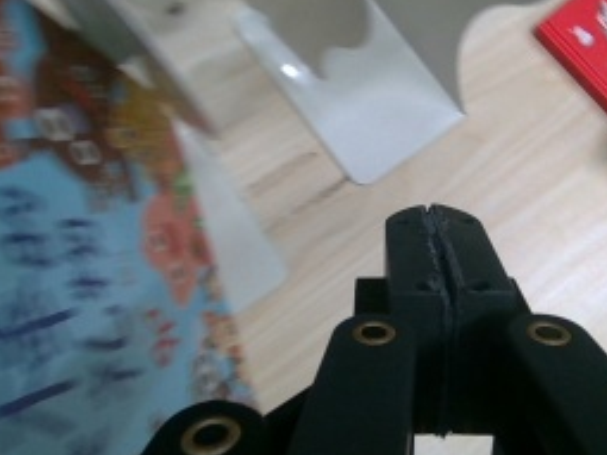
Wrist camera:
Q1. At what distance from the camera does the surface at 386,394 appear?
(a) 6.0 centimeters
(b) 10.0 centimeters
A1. a

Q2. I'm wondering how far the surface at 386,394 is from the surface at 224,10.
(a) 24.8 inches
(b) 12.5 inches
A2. b

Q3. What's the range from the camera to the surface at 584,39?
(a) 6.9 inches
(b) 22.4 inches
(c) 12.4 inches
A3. c

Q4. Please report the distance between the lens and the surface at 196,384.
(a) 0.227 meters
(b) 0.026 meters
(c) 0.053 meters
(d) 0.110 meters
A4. a

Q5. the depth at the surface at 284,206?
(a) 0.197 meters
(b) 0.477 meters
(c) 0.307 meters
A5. c

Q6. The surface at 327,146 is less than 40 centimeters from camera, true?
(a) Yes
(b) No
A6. a

